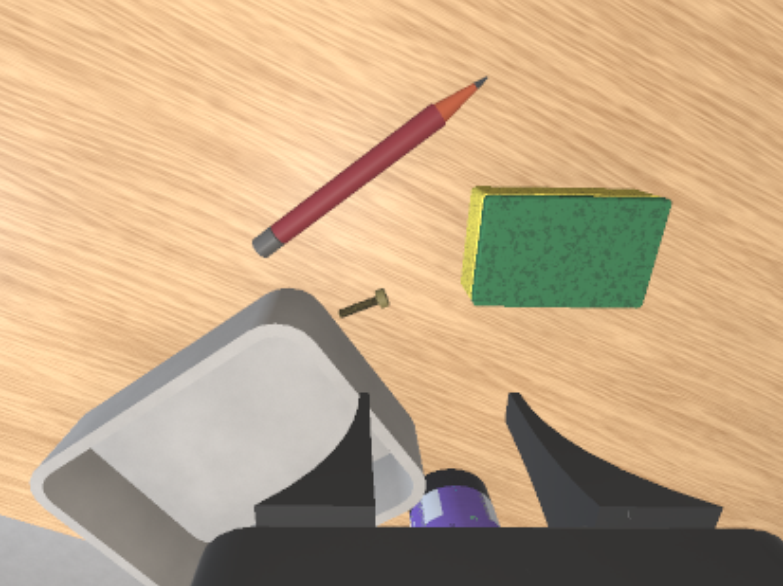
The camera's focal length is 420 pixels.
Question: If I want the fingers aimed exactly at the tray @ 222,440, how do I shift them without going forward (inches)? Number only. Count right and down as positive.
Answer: [-4.7, 4.7]

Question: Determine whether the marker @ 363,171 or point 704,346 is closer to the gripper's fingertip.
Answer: marker @ 363,171

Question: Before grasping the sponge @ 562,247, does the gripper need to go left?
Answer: no

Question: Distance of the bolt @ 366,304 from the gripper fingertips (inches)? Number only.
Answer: 4.5

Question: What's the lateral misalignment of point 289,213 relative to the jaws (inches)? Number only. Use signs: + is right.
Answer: -2.5

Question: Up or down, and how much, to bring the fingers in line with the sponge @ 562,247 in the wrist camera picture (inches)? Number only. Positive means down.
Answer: -1.1

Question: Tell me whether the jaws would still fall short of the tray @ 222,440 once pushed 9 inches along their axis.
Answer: no

